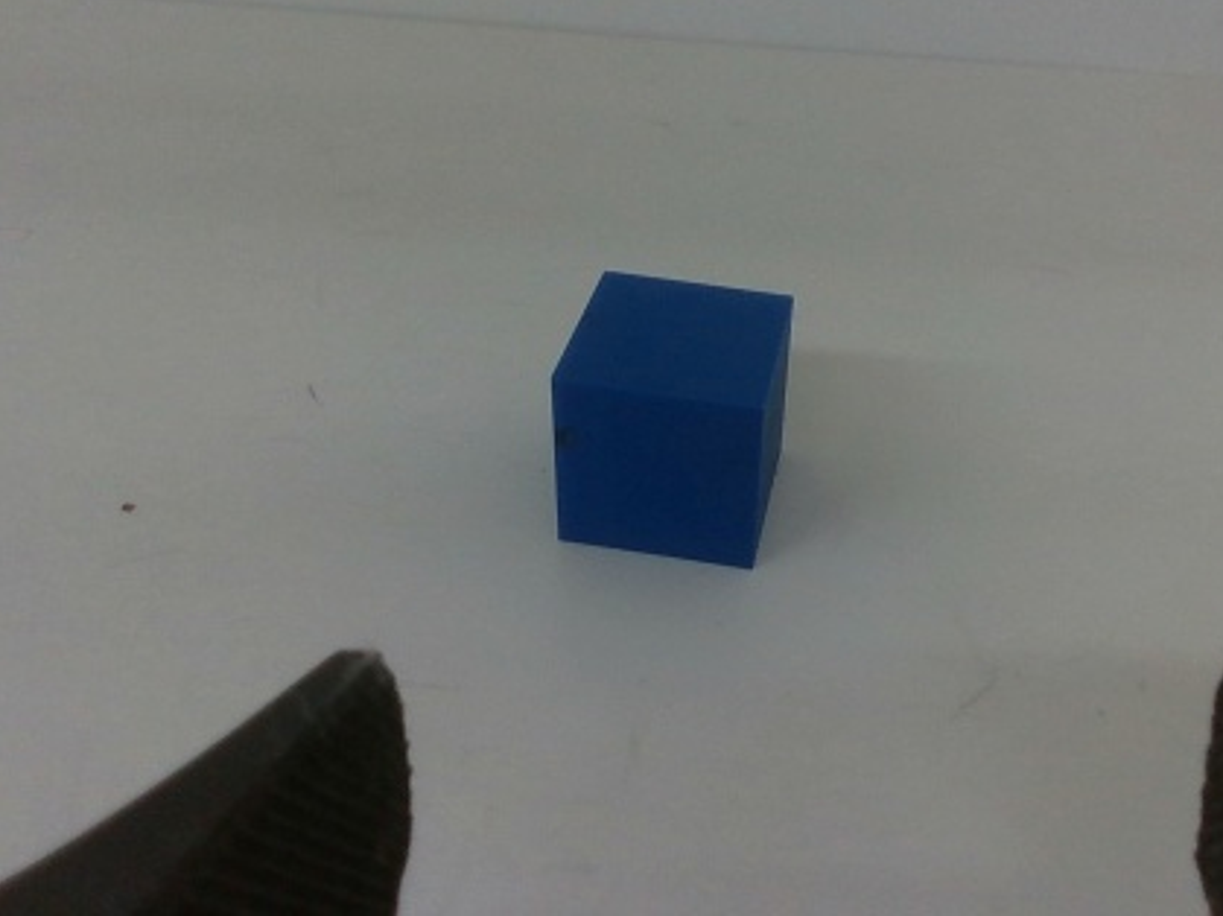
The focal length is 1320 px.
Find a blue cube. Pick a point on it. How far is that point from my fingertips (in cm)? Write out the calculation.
Where the fingertips would meet: pixel (806, 753), depth: about 11.9 cm
Blue cube: pixel (664, 415), depth: about 30.0 cm
Ahead = object depth - fingertip depth = 30.0 - 11.9 = 18.1 cm
Right of the fingertips: about -2.1 cm
Down from the fingertips: about -2.8 cm
Distance = sqrt(ahead^2 + right^2 + down^2) = sqrt(18.1^2 + (-2.1)^2 + (-2.8)^2) = 18.4 cm
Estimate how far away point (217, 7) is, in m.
0.63
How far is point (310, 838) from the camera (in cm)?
9.7
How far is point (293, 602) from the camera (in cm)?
30.7
